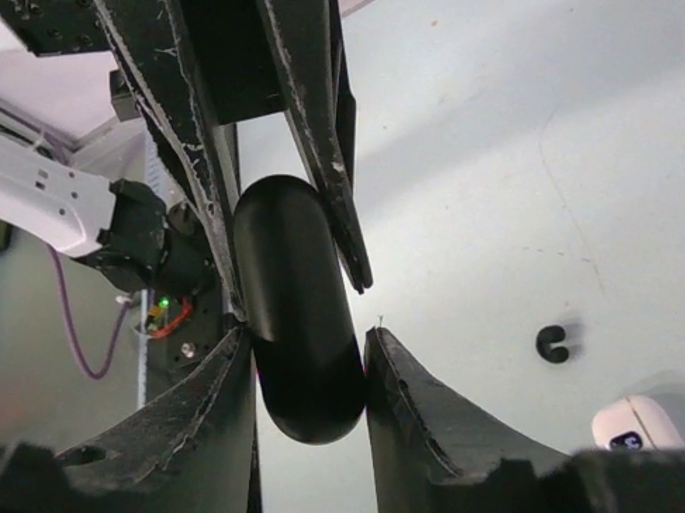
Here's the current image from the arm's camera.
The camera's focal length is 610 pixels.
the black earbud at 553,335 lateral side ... Right
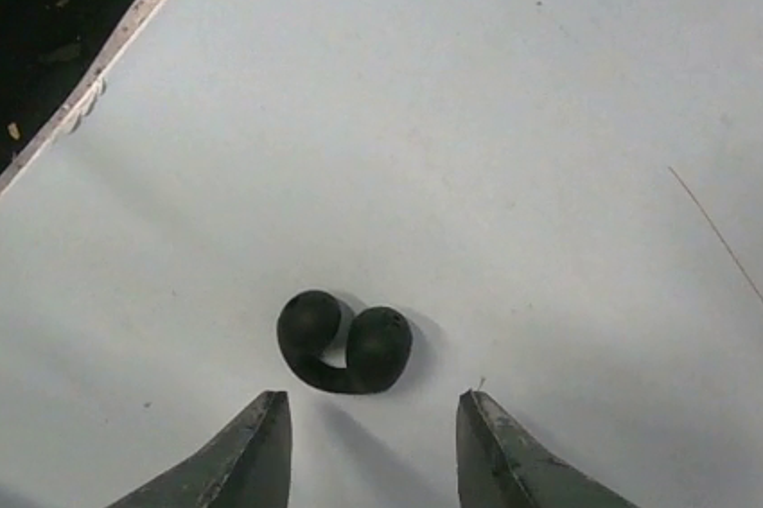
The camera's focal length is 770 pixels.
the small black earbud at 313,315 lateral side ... Left
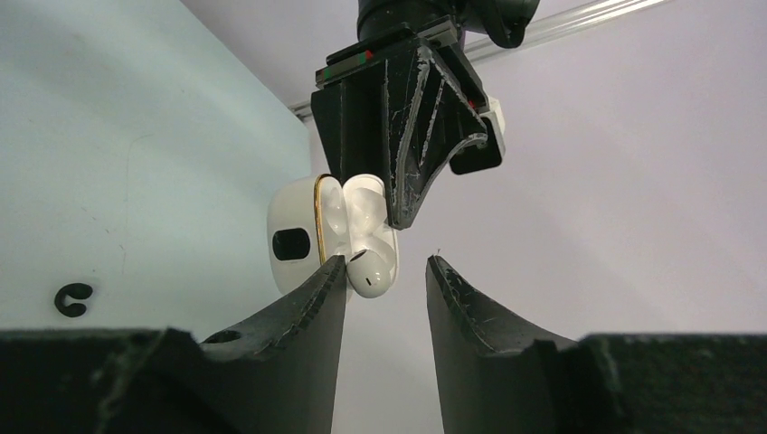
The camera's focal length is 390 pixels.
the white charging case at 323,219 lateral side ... Left
